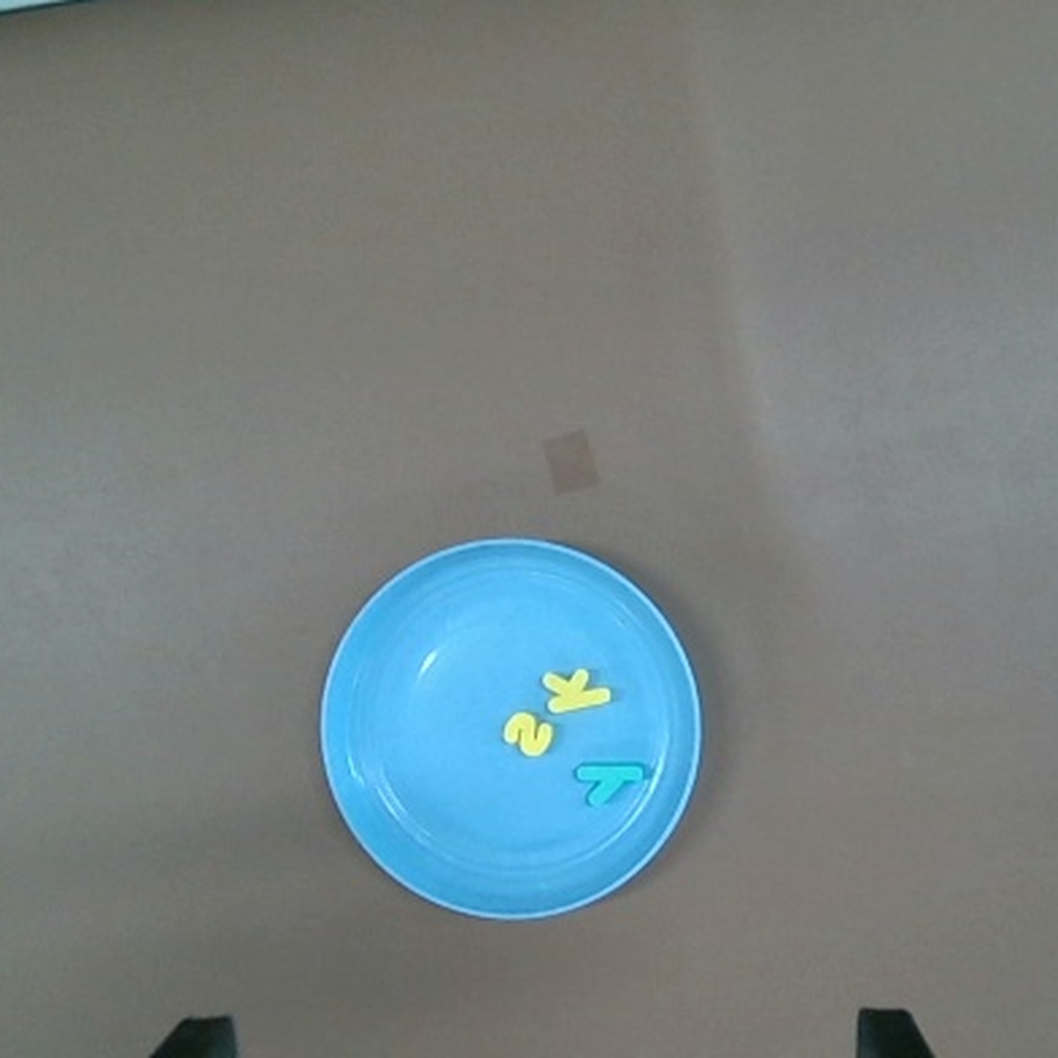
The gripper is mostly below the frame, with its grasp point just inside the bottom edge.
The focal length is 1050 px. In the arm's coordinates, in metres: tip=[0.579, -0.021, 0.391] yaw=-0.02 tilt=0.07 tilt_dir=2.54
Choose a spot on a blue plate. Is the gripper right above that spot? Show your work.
Blue plate: at (497, 816)
Spot straight below the gripper: (642, 717)
Gap right in the image ≈ -0.078 m
Gap up in the image ≈ -0.053 m
Image right, in the arm's axes = (cos(yaw), sin(yaw)) = (cos(-0.02), sin(-0.02)) = (1.000, -0.020)
Image up, in the arm's axes = (-sin(yaw), cos(yaw)) = (0.020, 1.000)
Move = gap right × image right + gap up × image up = -0.078 × (1.000, -0.020) + (-0.053) × (0.020, 1.000) = (-0.079, -0.051) m
Goal = tip + move = (0.579, -0.021) + (-0.079, -0.051) = (0.500, -0.072) m
Distance to move = √((-0.079)² + (-0.051)²) = 0.094 m
Lined up (within 0.02 m)? 0.094 ≥ 0.02, so no
